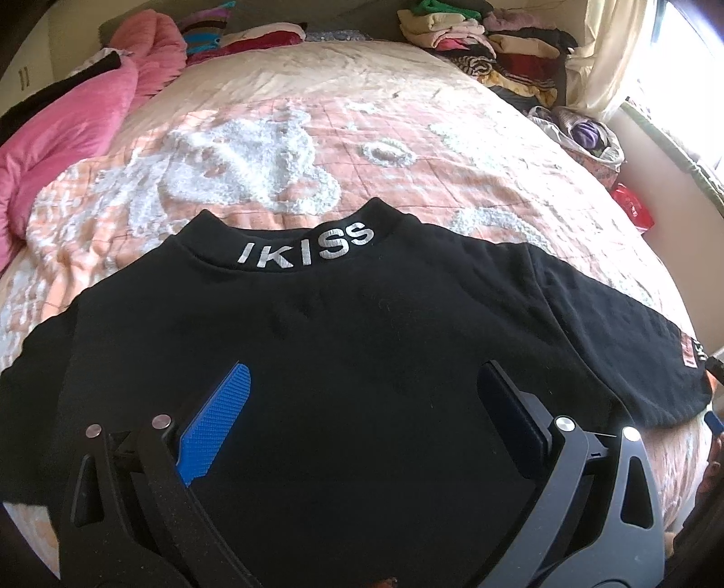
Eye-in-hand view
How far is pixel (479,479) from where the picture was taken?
Pixel (479,479) sits 10.8 cm from the camera.

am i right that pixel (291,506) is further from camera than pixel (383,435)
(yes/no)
No

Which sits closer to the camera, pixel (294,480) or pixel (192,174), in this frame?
Out of pixel (294,480) and pixel (192,174), closest to the camera is pixel (294,480).

